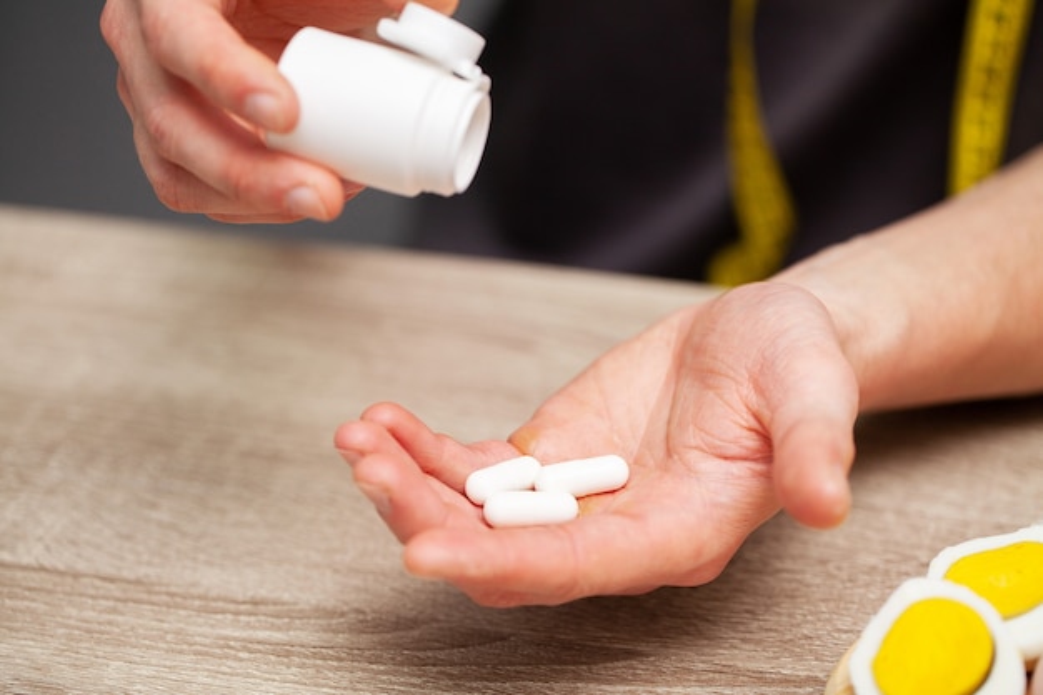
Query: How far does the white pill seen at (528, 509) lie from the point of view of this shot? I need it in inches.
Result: 14.3 in
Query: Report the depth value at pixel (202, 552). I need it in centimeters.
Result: 40.3 cm
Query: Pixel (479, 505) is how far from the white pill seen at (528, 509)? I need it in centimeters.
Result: 1.2 cm
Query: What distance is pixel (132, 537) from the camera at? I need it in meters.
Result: 0.408 m
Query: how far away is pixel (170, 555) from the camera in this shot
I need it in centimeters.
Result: 40.2 cm
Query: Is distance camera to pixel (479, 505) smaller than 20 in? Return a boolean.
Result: True
